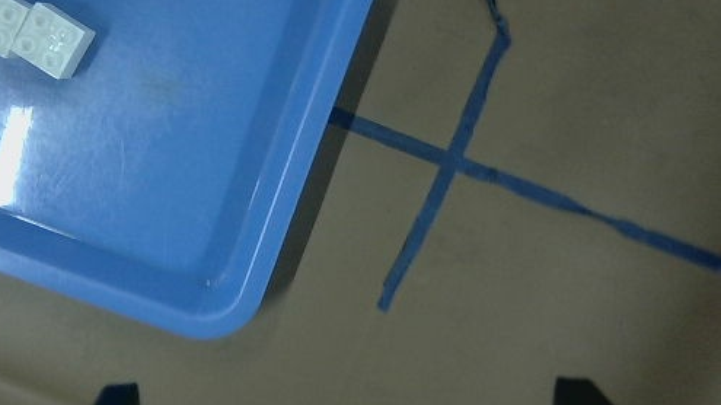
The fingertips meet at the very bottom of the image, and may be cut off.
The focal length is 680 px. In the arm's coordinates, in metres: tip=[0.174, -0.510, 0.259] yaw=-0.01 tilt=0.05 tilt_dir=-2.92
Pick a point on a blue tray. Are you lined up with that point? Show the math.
Blue tray: at (133, 187)
Where the gripper would land: (335, 195)
Offset right in the picture: about -0.124 m
Offset up in the picture: about 0.006 m
Picture right, in the arm's axes = (cos(yaw), sin(yaw)) = (cos(-0.01), sin(-0.01)) = (1.000, -0.010)
Picture up, in the arm's axes = (-sin(yaw), cos(yaw)) = (0.010, 1.000)
Move = offset right * picture right + offset up * picture up = -0.124 * (1.000, -0.010) + 0.006 * (0.010, 1.000) = (-0.124, 0.007) m
Goal = tip + move = (0.174, -0.510) + (-0.124, 0.007) = (0.050, -0.503) m
Distance to move = sqrt((-0.124)^2 + 0.007^2) = 0.124 m
Lined up (within 0.02 m)? 0.124 >= 0.02, so no
